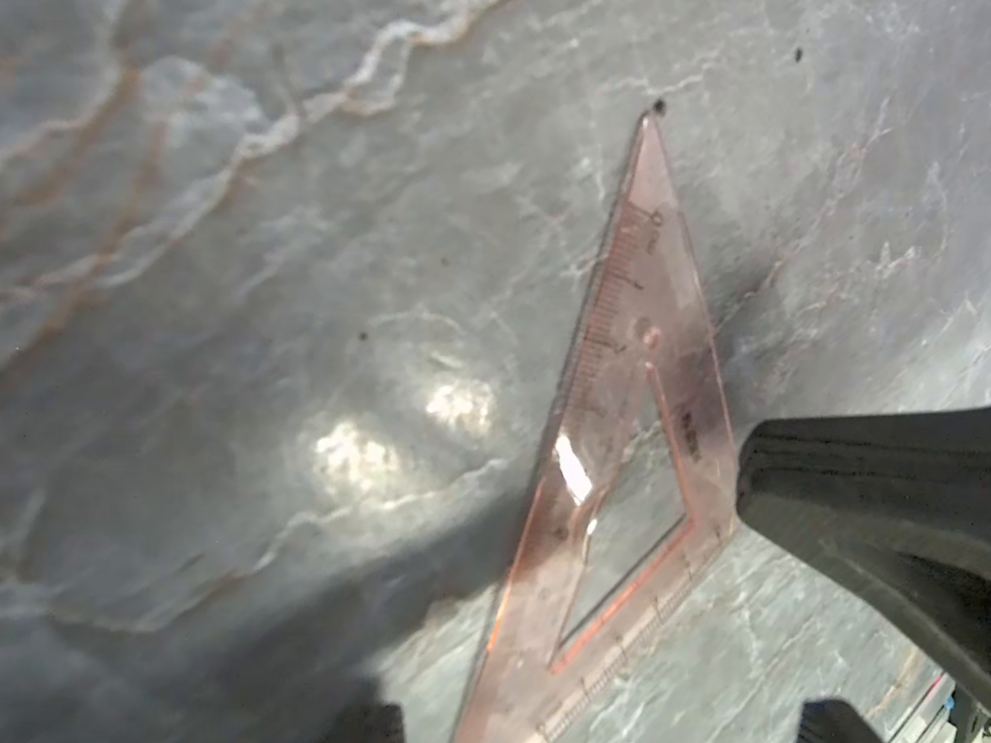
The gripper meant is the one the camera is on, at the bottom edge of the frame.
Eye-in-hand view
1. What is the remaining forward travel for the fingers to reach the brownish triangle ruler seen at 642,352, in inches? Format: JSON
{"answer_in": 1.5}
